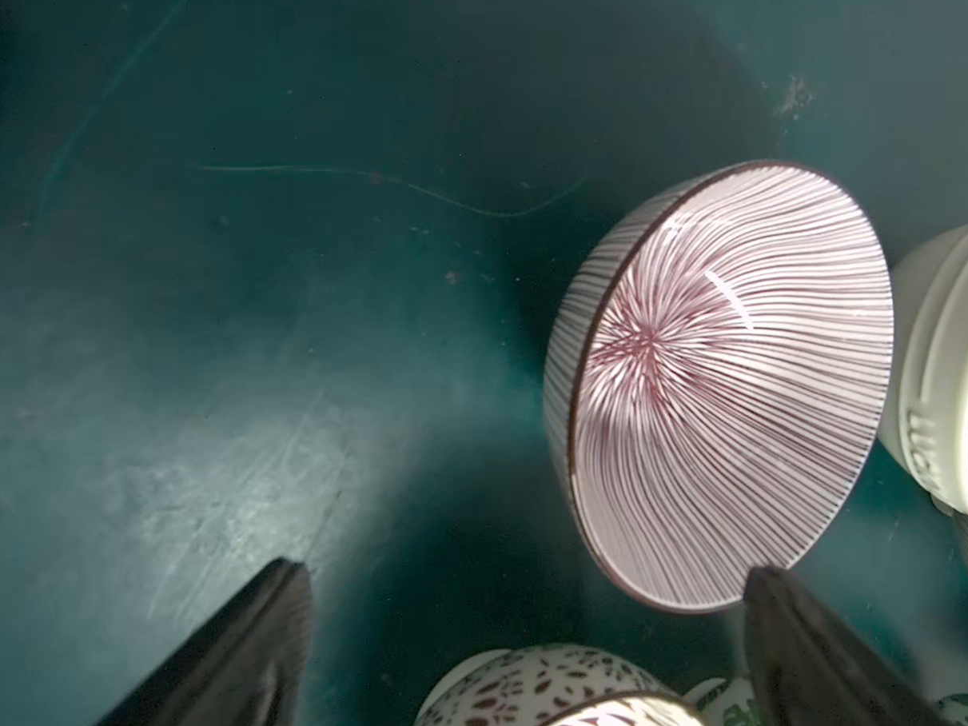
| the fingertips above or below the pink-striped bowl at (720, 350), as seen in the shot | below |
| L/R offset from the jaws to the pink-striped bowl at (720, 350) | right 0.065m |
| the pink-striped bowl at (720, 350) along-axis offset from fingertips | 0.093m |
